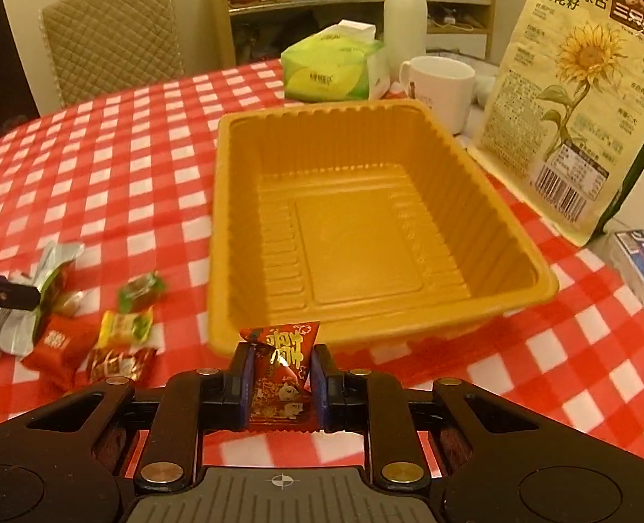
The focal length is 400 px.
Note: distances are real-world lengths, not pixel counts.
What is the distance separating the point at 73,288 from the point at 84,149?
0.286 m

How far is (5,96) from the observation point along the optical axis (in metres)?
2.279

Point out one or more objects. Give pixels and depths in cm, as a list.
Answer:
- green tissue pack (332, 68): 50.7 cm
- white mug (437, 90): 44.1 cm
- empty orange tray (223, 206): 28.9 cm
- chair (113, 35): 100.5 cm
- red checked tablecloth (107, 162): 47.5 cm
- flask (404, 13): 52.7 cm

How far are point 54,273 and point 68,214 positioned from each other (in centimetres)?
13.5

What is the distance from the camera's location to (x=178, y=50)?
111.4cm

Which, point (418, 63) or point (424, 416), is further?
point (418, 63)

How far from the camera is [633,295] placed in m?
0.286

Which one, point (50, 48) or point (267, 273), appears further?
point (50, 48)

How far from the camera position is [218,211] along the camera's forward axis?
0.934 ft

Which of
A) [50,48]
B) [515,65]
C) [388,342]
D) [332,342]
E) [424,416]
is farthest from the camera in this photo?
[50,48]

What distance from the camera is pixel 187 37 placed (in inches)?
49.35

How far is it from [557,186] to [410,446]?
1.235 ft

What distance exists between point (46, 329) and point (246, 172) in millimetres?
235

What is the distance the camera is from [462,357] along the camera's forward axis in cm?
27.0

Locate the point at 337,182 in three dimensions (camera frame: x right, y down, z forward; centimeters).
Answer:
(1.7, -8.0, 41.4)

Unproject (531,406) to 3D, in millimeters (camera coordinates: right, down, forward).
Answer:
(144, 98, 241)

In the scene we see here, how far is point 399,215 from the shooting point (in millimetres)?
377

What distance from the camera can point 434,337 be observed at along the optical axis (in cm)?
28.2
